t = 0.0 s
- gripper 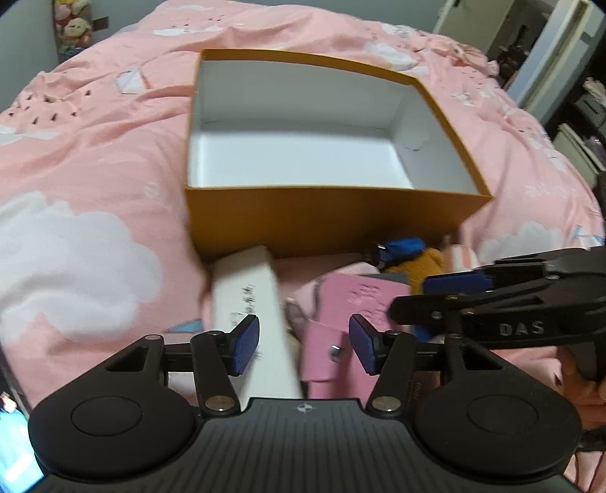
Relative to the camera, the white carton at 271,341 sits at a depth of 18.9 cm.
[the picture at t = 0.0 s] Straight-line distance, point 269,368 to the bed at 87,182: 19.5 cm.
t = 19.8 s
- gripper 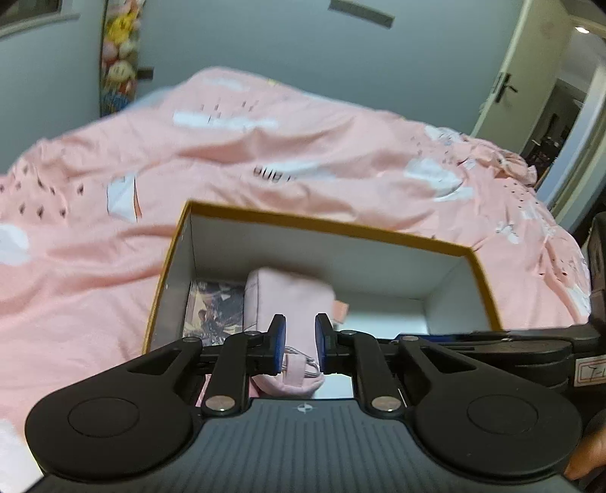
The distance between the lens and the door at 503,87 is 132.7 cm.
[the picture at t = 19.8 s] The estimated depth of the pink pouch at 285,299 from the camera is 27.0 cm.
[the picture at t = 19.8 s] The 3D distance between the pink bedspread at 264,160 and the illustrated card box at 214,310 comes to 31.0 cm.
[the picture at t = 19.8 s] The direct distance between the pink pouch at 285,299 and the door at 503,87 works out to 211.2 cm.
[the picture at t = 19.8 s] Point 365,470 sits 4.1 cm from the camera.
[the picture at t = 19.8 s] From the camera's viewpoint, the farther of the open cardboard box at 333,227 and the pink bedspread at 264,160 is the pink bedspread.
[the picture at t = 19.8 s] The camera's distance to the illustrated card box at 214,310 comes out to 26.4 cm.
